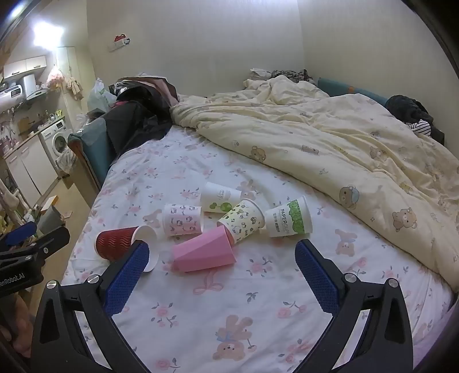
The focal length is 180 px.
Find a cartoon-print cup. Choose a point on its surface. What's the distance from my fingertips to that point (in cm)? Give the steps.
Where the fingertips would meet: at (223, 239), depth ≈ 12.9 cm
Cartoon-print cup: at (217, 198), depth ≈ 36.8 cm
Forward = object depth - fingertip depth = 36.8 - 12.9 = 23.9 cm
Right of the fingertips ≈ -1.1 cm
Down from the fingertips ≈ -2.0 cm
Total distance = √(forward² + right² + down²) = √(23.9² + (-1.1)² + (-2.0)²) = 24.0 cm
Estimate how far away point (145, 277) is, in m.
0.28
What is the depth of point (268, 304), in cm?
22.7
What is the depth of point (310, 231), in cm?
27.9
